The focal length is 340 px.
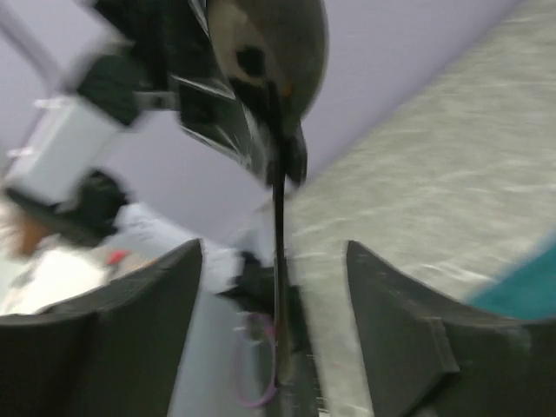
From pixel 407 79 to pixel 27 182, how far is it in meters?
0.678

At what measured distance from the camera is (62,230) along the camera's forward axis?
41.0 centimetres

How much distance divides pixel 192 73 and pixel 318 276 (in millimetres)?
517

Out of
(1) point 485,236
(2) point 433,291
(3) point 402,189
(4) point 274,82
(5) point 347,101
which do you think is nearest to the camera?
(2) point 433,291

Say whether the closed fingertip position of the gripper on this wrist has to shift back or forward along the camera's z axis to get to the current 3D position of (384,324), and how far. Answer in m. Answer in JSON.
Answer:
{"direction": "back", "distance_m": 0.057}

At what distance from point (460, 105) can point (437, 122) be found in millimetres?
45

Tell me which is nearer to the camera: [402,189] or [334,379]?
[334,379]

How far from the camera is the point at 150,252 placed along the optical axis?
475 mm

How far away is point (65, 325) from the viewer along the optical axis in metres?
0.059

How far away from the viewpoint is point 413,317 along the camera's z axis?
0.070 m

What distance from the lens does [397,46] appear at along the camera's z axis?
663mm

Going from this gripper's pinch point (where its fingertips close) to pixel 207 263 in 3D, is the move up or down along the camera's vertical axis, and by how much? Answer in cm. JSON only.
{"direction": "down", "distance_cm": 7.0}

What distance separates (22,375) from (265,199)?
32.11 inches

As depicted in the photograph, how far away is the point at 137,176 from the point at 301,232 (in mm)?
391

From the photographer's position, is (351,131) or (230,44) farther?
(351,131)

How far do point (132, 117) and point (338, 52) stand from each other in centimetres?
49.8

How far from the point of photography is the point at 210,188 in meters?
0.822

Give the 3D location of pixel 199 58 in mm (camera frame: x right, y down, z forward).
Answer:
(-39, -67, 154)

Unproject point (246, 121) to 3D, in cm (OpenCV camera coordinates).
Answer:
(-1.5, -3.3, 13.1)

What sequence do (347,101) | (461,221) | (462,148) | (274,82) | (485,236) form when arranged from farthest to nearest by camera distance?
(347,101)
(462,148)
(461,221)
(485,236)
(274,82)

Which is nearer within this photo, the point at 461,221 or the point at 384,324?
the point at 384,324

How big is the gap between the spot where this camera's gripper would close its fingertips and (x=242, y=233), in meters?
0.745

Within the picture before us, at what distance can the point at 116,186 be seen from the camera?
0.442 metres

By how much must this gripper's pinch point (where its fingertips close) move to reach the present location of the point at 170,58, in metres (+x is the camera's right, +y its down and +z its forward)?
(-0.046, -0.085, 0.003)

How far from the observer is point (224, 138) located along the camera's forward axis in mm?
148

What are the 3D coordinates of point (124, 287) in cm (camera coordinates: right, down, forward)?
(-4.3, 2.2, 9.1)

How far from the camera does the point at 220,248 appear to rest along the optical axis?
0.560 meters
